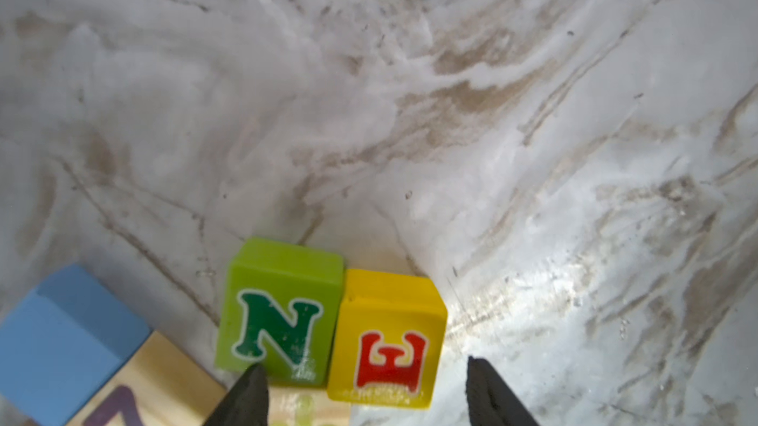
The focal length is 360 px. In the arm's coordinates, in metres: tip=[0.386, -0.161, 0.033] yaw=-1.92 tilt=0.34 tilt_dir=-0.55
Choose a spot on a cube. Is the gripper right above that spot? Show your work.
Cube: at (69, 334)
Going straight down, the gripper lands at: (370, 374)
Gap right in the image ≈ -0.078 m
Gap up in the image ≈ 0.012 m
Image right, in the arm's axes = (cos(yaw), sin(yaw)) = (cos(-1.92), sin(-1.92)) = (-0.342, -0.940)
Image up, in the arm's axes = (-sin(yaw), cos(yaw)) = (0.940, -0.342)
Move = gap right × image right + gap up × image up = -0.078 × (-0.342, -0.940) + 0.012 × (0.940, -0.342) = (0.038, 0.069) m
New position = tip + move = (0.386, -0.161) + (0.038, 0.069) = (0.424, -0.092) m
Distance to move = √(0.038² + 0.069²) = 0.079 m
Lined up (within 0.02 m)? 0.079 ≥ 0.02, so no
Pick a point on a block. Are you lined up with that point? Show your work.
Block: at (285, 280)
Going straight down, the gripper lands at: (370, 374)
Gap right in the image ≈ -0.021 m
Gap up in the image ≈ 0.025 m
Image right, in the arm's axes = (cos(yaw), sin(yaw)) = (cos(-1.92), sin(-1.92)) = (-0.342, -0.940)
Image up, in the arm's axes = (-sin(yaw), cos(yaw)) = (0.940, -0.342)
Move = gap right × image right + gap up × image up = -0.021 × (-0.342, -0.940) + 0.025 × (0.940, -0.342) = (0.031, 0.011) m
New position = tip + move = (0.386, -0.161) + (0.031, 0.011) = (0.417, -0.150) m
Distance to move = √(0.031² + 0.011²) = 0.033 m
Lined up (within 0.02 m)? 0.033 ≥ 0.02, so no
